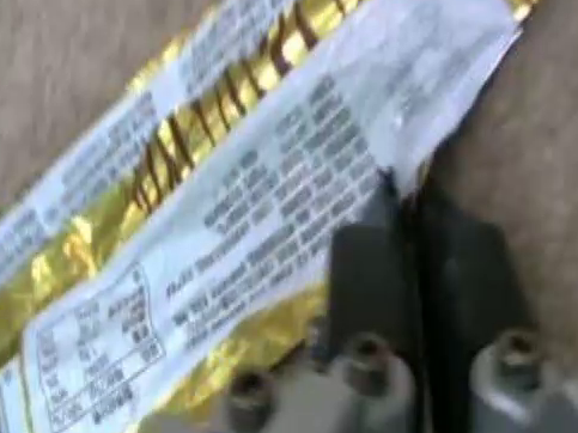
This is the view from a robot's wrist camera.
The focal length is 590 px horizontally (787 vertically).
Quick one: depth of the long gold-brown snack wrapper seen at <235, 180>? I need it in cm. ~14.3 centimetres.
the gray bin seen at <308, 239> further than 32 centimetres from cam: Not in the image.
